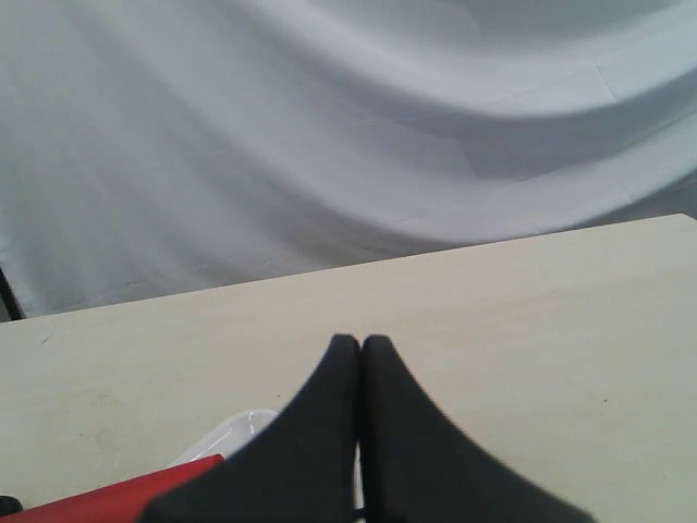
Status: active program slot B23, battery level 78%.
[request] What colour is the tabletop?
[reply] Light beige
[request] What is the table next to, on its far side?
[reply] The table is next to a hanging sheet of fabric.
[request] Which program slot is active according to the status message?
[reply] B23
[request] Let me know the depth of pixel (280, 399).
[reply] 18.5 inches
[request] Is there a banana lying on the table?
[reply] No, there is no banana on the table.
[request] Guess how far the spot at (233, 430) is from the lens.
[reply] 17.2 inches
